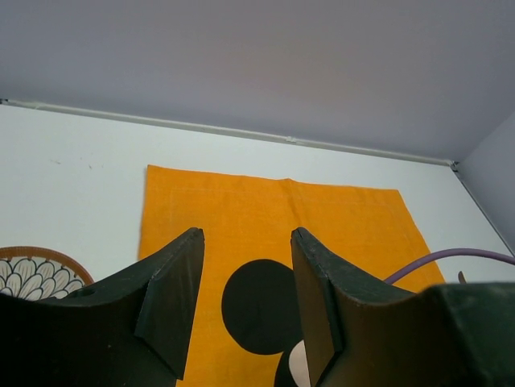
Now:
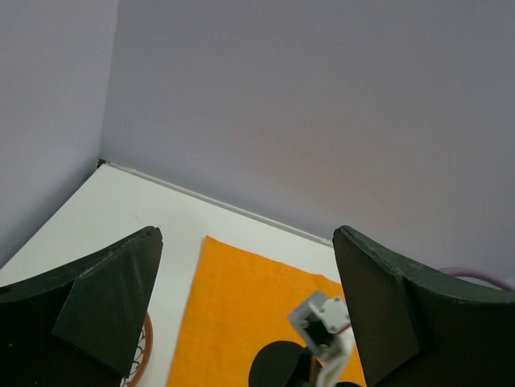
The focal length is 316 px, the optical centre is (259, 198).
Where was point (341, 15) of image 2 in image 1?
out of view
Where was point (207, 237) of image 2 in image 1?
[149, 166]
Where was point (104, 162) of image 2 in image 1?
[2, 101]
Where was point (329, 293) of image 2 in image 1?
[299, 197]
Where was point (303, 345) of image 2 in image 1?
[277, 259]
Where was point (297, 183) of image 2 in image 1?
[243, 79]
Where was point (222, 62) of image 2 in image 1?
out of view
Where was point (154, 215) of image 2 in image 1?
[80, 155]
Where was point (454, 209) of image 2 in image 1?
[428, 73]
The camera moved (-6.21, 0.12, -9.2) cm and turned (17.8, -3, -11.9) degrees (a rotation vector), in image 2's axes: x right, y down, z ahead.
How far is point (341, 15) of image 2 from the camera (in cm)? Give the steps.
In image 1: out of view, so can't triangulate
Estimated depth ≈ 56.3 cm
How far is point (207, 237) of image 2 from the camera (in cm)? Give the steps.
In image 1: (149, 166)
Lens distortion: small
Without the rotation = (149, 166) rotated by (-17.8, 3, 11.9) degrees = (165, 244)
Parallax in x = 165 - 207 = -42 px
Pixels from centre = 165 - 259 = -94 px
Depth = (focal length * move right - pixels from centre * move ahead) / parallax = (316 * (-6.21) - (-94) * (-9.2)) / (-42) = (-1962.36 - 864.8) / (-42) = -2827.16 / (-42) = 67.3 cm
